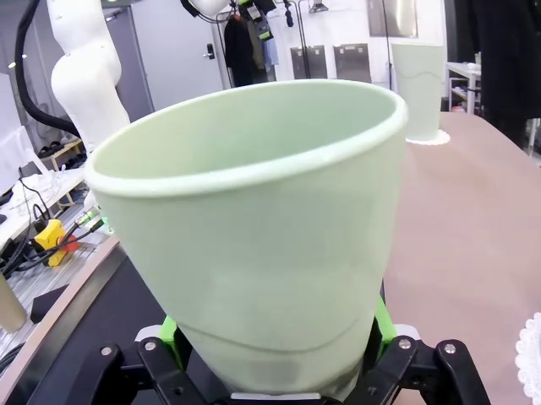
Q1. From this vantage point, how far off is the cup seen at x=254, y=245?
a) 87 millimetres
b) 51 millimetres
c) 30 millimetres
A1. b) 51 millimetres

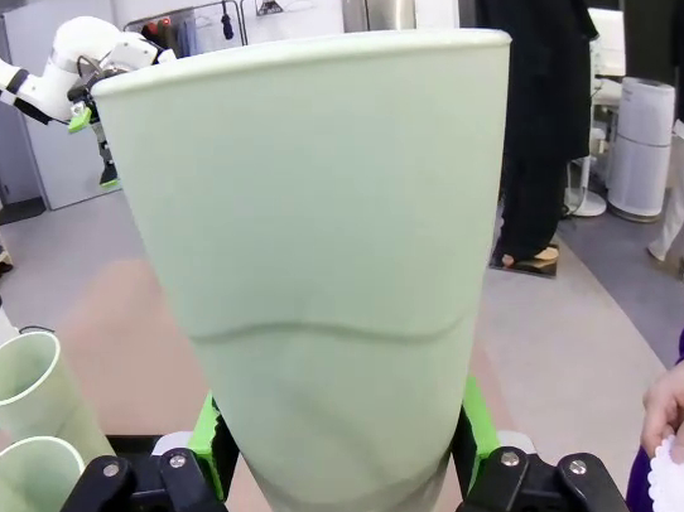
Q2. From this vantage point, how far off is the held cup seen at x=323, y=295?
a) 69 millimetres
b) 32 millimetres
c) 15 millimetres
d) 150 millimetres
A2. a) 69 millimetres

